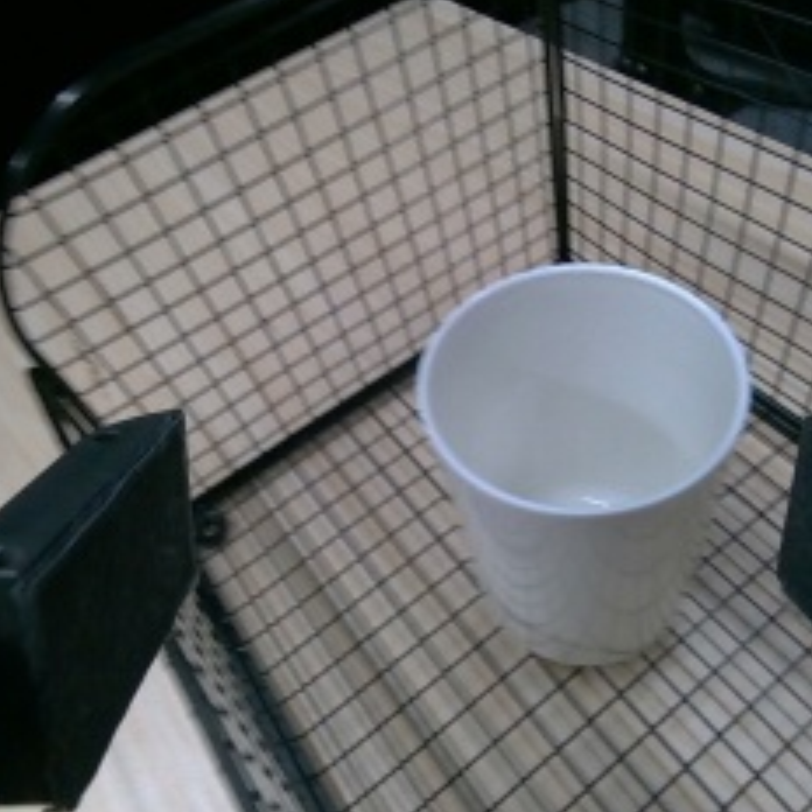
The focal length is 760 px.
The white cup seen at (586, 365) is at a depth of 22.0 cm.
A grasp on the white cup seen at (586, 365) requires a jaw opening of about 6.6 cm.
